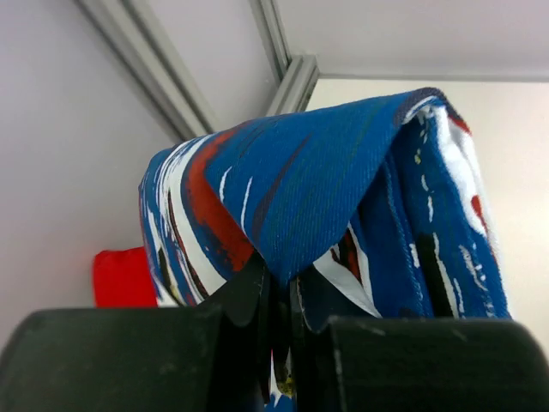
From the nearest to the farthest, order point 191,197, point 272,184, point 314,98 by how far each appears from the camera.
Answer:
point 272,184 < point 191,197 < point 314,98

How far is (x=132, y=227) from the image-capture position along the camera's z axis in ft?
1.13

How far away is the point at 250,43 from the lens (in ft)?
1.64

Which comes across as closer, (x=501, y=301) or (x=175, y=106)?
(x=501, y=301)

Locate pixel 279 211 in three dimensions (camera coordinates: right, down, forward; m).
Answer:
(0.000, 0.002, 0.111)

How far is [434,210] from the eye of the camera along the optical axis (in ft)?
0.42

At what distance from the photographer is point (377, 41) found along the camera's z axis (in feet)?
1.68

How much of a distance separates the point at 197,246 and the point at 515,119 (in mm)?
463

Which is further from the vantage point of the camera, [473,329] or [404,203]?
[404,203]

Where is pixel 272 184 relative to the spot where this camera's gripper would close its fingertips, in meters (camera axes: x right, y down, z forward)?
(-0.003, -0.027, -0.032)

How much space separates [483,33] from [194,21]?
0.38m

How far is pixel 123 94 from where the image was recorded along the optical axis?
300 millimetres

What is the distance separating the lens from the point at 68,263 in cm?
28.8

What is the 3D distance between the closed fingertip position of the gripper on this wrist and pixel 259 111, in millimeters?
445

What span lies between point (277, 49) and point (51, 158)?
41.8 centimetres

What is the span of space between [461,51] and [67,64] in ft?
1.64

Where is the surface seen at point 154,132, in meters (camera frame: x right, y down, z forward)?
(-0.126, -0.075, 0.340)

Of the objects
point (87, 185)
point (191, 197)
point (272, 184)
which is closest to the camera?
point (272, 184)

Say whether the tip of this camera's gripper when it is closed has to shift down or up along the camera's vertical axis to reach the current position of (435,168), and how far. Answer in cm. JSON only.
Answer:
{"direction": "up", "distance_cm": 3.4}

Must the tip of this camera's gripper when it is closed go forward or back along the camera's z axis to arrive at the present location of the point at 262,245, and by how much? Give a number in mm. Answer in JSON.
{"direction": "back", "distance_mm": 39}

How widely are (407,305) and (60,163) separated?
0.895ft

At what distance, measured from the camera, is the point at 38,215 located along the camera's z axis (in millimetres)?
259

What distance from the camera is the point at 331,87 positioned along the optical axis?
0.56 m

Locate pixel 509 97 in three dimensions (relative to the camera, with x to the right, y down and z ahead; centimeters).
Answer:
(31.5, -14.9, 45.3)

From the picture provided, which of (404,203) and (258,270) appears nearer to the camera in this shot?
(258,270)

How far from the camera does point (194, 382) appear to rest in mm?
30

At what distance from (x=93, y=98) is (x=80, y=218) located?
10.3 cm
